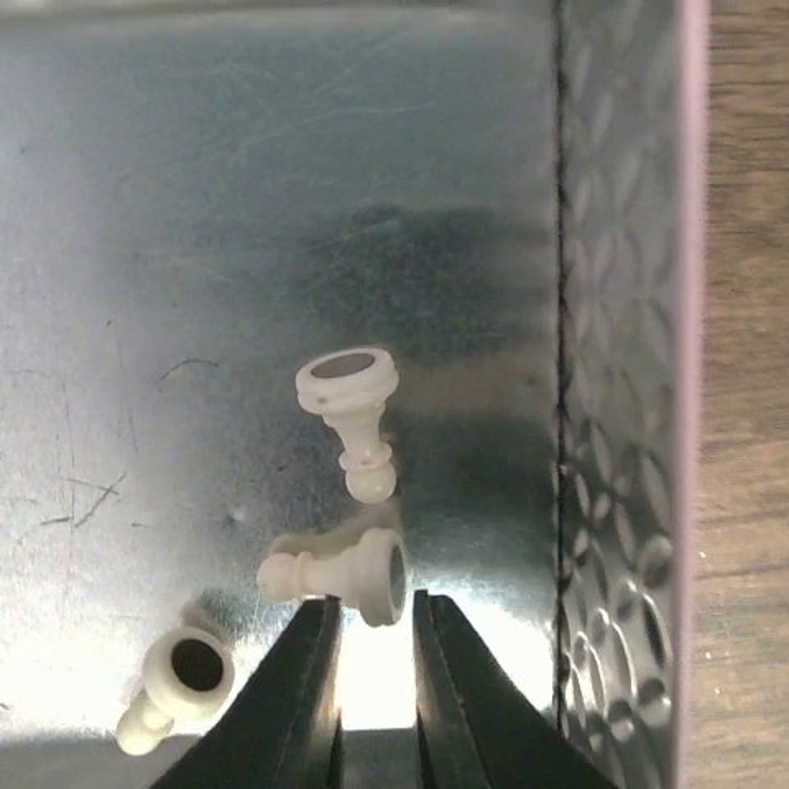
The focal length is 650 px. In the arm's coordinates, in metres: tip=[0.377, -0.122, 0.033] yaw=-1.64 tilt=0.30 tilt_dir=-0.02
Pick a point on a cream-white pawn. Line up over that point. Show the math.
Cream-white pawn: pixel (362, 574)
Spot straight below the gripper: (380, 589)
Error right in the image: about -0.003 m
Error up in the image: about 0.002 m
Image right, in the arm's axes = (cos(yaw), sin(yaw)) = (cos(-1.64), sin(-1.64)) = (-0.069, -0.998)
Image up, in the arm's axes = (-sin(yaw), cos(yaw)) = (0.998, -0.069)
Move = error right * image right + error up * image up = -0.003 * (-0.069, -0.998) + 0.002 * (0.998, -0.069) = (0.002, 0.003) m
New position = tip + move = (0.377, -0.122) + (0.002, 0.003) = (0.379, -0.119) m
Length of the move = sqrt(0.002^2 + 0.003^2) = 0.004 m
Lined up before the move (within 0.02 m)? 0.004 < 0.02, so yes
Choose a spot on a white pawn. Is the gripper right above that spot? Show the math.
White pawn: pixel (344, 387)
Spot straight below the gripper: (380, 589)
Error right in the image: about -0.006 m
Error up in the image: about 0.035 m
Image right, in the arm's axes = (cos(yaw), sin(yaw)) = (cos(-1.64), sin(-1.64)) = (-0.069, -0.998)
Image up, in the arm's axes = (-sin(yaw), cos(yaw)) = (0.998, -0.069)
Move = error right * image right + error up * image up = -0.006 * (-0.069, -0.998) + 0.035 * (0.998, -0.069) = (0.035, 0.004) m
New position = tip + move = (0.377, -0.122) + (0.035, 0.004) = (0.412, -0.118) m
Length of the move = sqrt(0.035^2 + 0.004^2) = 0.035 m
Lined up (within 0.02 m)? 0.035 >= 0.02, so no
